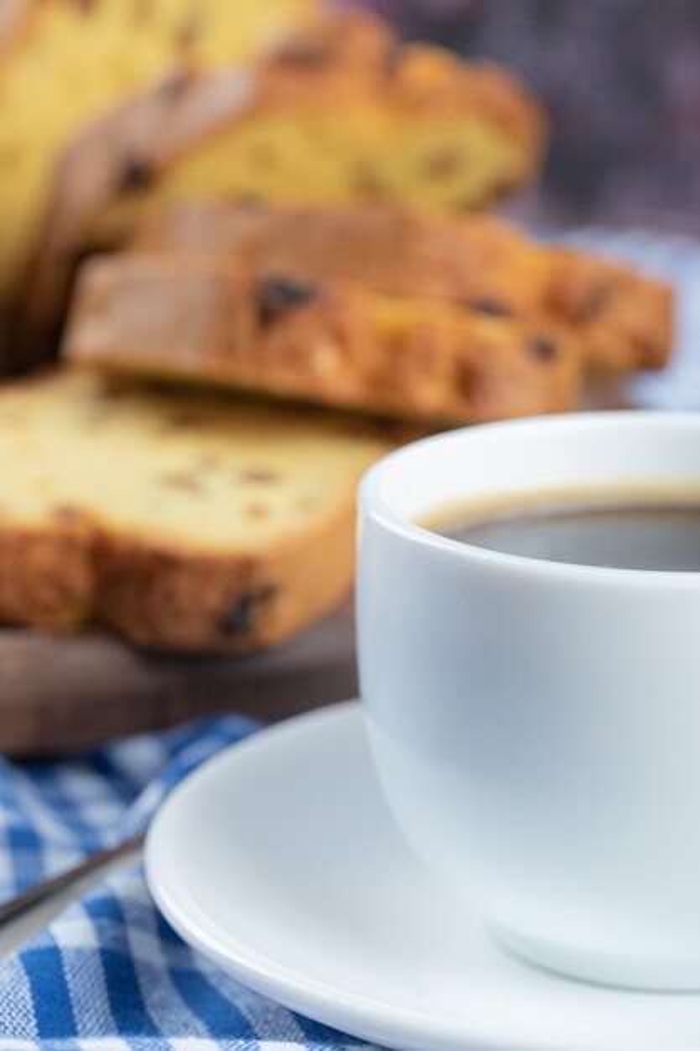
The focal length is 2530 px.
* **length estimate for the sliced cake located at (287, 143):** 10.0 centimeters.
